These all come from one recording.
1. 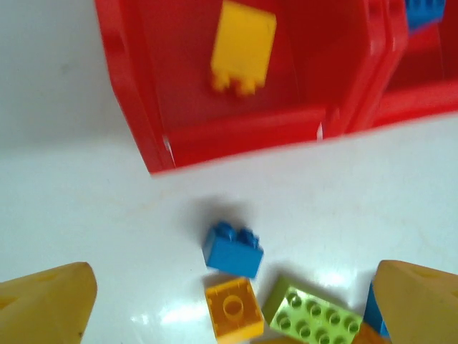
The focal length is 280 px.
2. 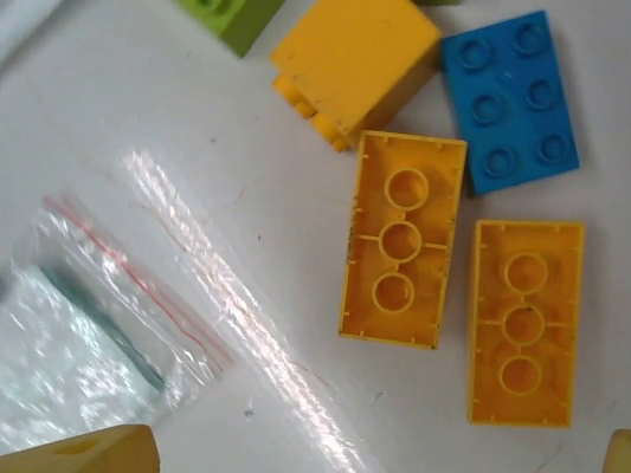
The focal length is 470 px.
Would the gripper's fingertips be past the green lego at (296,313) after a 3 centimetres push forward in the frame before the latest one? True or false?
False
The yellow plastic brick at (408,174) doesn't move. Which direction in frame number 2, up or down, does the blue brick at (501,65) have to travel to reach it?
down
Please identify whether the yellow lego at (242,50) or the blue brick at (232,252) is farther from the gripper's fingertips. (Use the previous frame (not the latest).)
yellow lego
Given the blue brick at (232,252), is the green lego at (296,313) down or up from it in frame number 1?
down
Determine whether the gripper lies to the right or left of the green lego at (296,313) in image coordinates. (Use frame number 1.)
left
